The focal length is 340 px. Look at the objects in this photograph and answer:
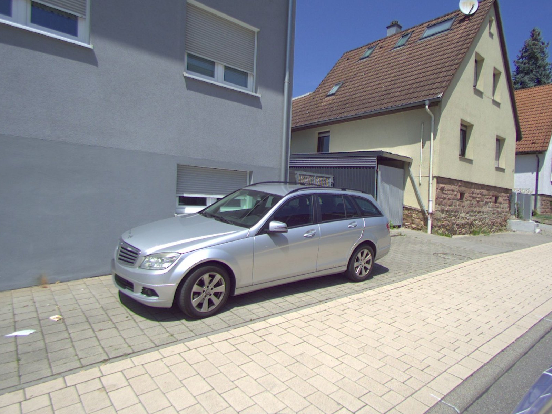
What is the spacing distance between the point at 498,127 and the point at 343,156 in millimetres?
7790

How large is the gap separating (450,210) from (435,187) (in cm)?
126

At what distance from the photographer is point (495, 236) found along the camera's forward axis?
1318cm

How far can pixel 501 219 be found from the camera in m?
15.8

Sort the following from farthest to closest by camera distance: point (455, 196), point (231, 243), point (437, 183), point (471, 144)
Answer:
point (471, 144) > point (455, 196) > point (437, 183) > point (231, 243)

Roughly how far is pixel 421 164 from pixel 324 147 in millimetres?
5099

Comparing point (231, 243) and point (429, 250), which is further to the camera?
point (429, 250)

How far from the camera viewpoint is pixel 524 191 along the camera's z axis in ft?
60.2

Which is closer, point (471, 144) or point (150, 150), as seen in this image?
point (150, 150)

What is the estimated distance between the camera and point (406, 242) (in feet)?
29.9

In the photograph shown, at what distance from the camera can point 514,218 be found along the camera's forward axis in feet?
55.0

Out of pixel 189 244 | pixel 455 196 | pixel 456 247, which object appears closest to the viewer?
pixel 189 244

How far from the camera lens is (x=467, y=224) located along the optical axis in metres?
13.4

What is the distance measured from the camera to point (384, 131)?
13.5m

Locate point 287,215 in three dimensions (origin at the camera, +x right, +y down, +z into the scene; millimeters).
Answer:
(222, 152, 6522)

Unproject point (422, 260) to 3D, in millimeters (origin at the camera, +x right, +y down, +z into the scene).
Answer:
(3081, 1092, 7207)

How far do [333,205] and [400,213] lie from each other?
7.61 m

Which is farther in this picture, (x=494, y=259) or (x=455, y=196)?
(x=455, y=196)

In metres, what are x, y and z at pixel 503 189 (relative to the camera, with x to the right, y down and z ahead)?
(10.66, -0.80, 15.90)

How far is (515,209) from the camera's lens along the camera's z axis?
17.4 metres

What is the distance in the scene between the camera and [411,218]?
12.6 m

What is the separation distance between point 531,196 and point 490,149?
23.6 ft

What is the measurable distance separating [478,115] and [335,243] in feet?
39.2
